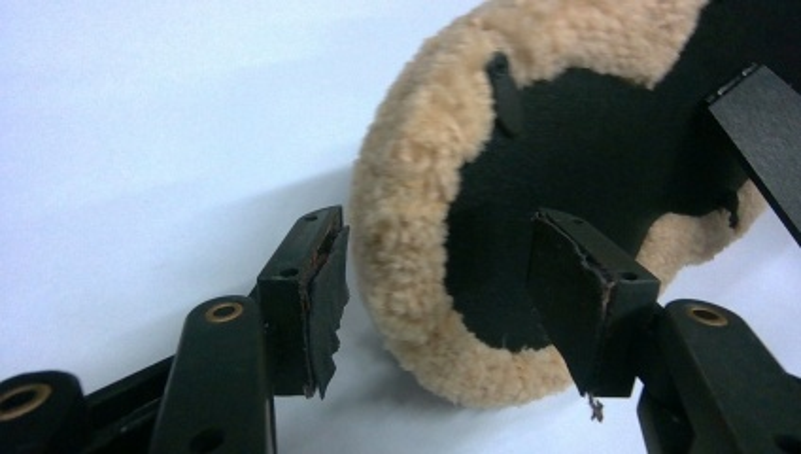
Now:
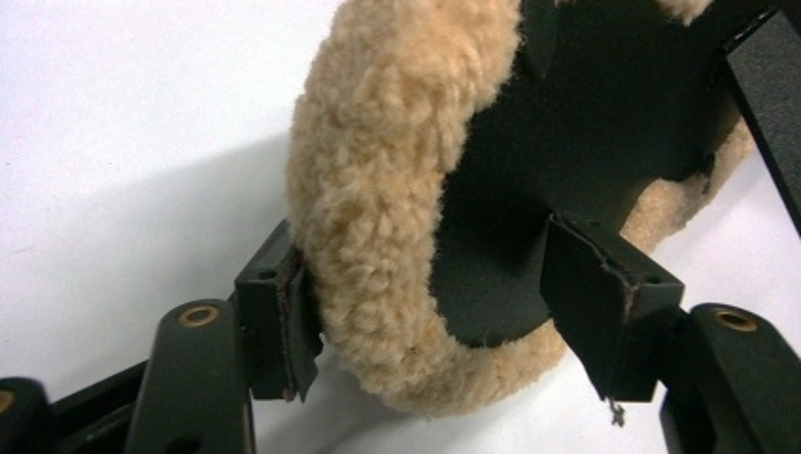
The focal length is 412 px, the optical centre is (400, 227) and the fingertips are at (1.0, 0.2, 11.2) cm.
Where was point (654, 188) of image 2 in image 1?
[664, 220]
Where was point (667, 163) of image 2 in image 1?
[675, 199]
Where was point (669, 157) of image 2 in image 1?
[675, 194]
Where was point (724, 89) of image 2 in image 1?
[719, 134]
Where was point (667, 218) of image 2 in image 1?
[683, 247]
